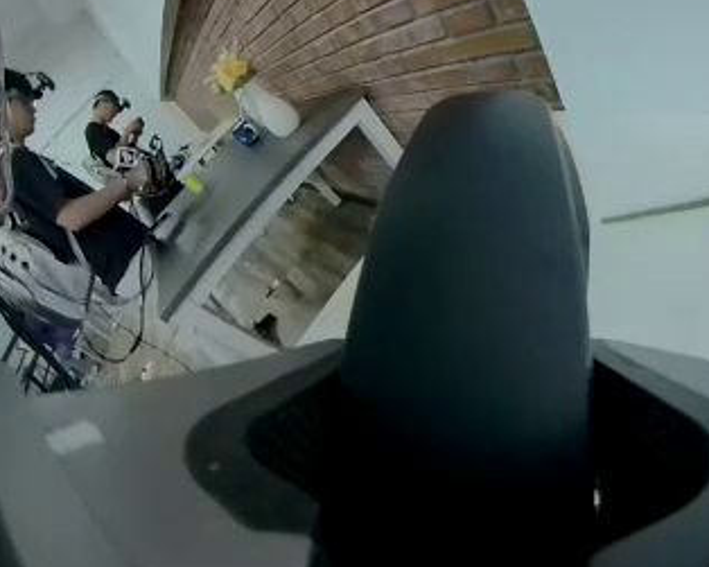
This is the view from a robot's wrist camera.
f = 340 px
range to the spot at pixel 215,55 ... 144.8 centimeters
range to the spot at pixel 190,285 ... 87.1 centimeters
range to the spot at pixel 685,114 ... 18.5 centimeters
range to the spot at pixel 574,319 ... 7.2 centimeters
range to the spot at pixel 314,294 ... 193.8 centimeters
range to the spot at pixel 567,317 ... 7.3 centimeters
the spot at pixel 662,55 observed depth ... 15.5 centimeters
